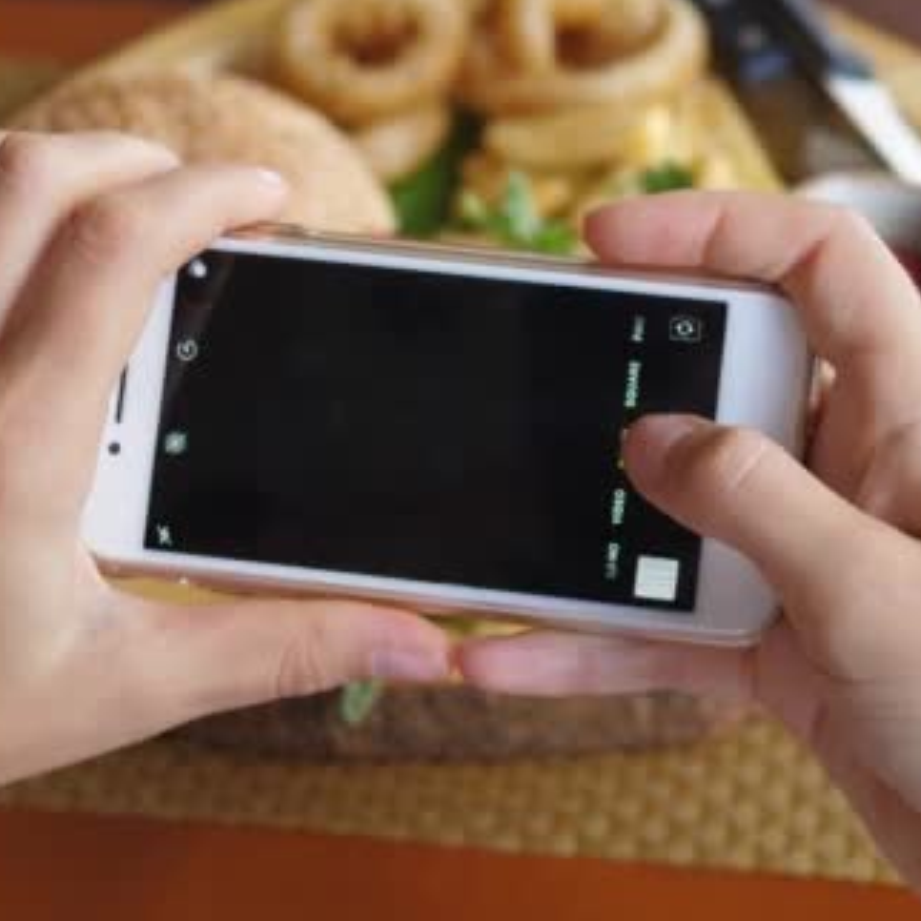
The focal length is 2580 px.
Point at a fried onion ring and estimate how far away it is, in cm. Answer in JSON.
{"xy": [590, 78], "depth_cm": 68.7}
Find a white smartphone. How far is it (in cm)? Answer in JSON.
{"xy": [439, 430], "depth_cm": 52.1}
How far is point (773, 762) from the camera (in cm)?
61.6
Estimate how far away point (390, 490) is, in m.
0.519
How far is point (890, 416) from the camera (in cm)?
48.0
